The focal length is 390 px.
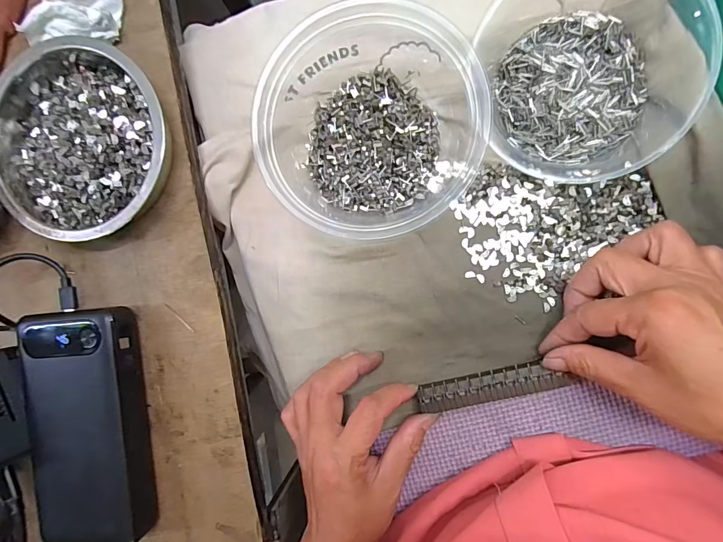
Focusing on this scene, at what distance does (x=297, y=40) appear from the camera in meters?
0.232

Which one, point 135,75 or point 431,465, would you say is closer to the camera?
point 135,75

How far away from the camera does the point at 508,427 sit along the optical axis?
0.883ft

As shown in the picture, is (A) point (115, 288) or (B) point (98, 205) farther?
(A) point (115, 288)

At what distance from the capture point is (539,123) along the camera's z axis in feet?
0.836

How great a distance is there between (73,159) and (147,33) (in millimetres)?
101

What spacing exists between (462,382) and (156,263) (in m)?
0.223

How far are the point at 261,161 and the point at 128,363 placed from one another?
0.529 feet

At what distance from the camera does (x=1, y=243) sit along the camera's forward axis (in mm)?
283

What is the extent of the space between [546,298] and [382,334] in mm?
112

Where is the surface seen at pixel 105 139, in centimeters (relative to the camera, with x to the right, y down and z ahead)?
(-15.5, -7.9, 24.2)

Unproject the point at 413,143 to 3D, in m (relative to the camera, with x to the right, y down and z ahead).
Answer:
(0.036, -0.086, 0.272)

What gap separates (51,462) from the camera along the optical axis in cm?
26.0

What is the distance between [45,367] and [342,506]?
0.697ft

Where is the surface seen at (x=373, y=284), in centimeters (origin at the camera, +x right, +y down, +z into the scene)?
(0.9, 1.0, 27.7)

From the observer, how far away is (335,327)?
0.926 feet

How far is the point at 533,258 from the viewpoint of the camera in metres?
0.263

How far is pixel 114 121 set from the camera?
24.3 cm

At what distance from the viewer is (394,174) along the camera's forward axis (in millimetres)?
272

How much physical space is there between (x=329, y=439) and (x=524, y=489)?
0.117 meters
